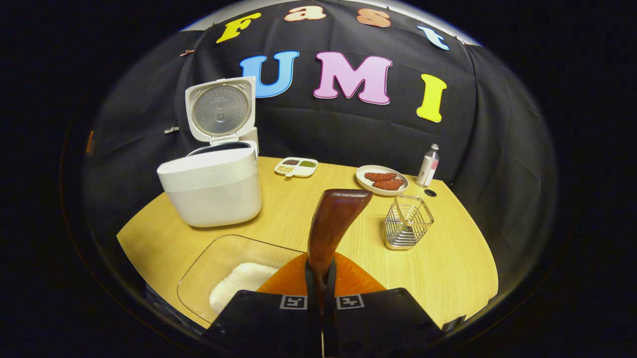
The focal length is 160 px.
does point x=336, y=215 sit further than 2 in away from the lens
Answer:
yes
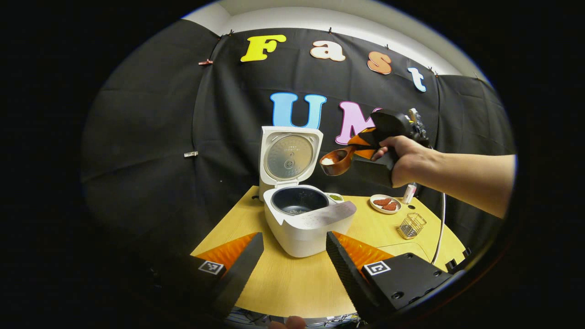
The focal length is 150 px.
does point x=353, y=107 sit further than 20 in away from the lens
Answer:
yes
